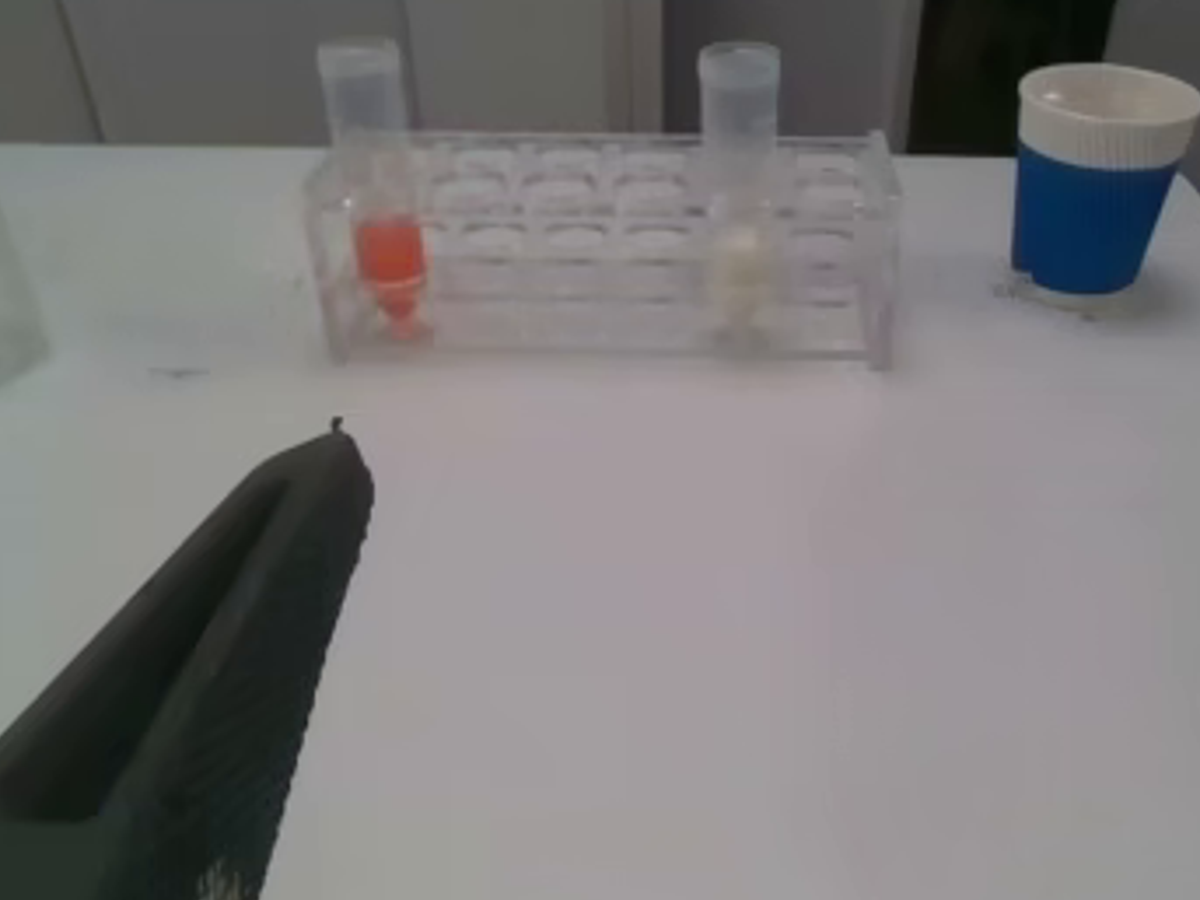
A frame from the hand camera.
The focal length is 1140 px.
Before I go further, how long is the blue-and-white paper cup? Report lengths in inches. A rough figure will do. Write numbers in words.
Four inches.
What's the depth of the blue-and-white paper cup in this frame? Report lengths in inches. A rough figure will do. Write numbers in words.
Twenty inches.
